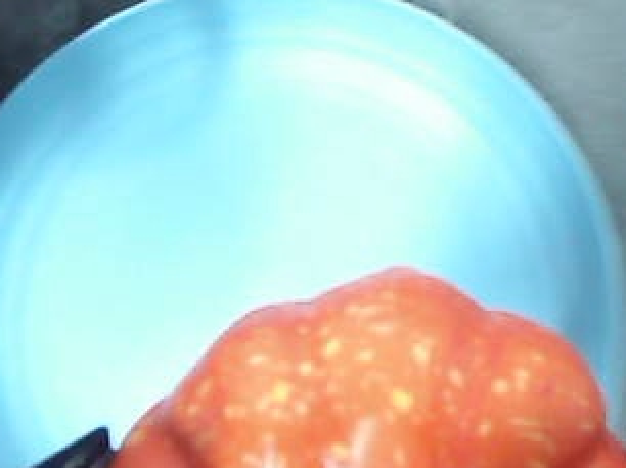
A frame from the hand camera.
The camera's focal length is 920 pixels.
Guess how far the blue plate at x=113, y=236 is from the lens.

About 29.4 cm from the camera.

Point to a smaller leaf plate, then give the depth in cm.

This photo doesn't show any smaller leaf plate.

